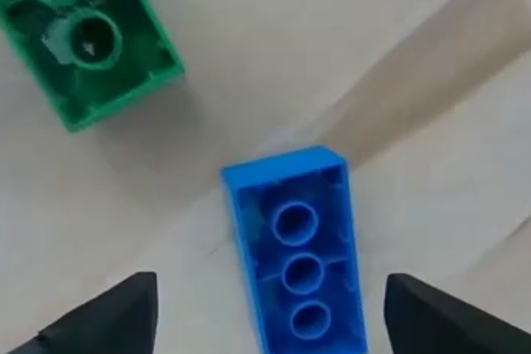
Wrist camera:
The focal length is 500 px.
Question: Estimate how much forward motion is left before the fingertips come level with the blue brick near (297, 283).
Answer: 1.5 in.

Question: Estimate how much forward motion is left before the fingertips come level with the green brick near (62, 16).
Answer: 1.0 in.

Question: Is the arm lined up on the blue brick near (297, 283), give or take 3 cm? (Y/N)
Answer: Y.

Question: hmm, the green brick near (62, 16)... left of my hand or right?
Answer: Left.

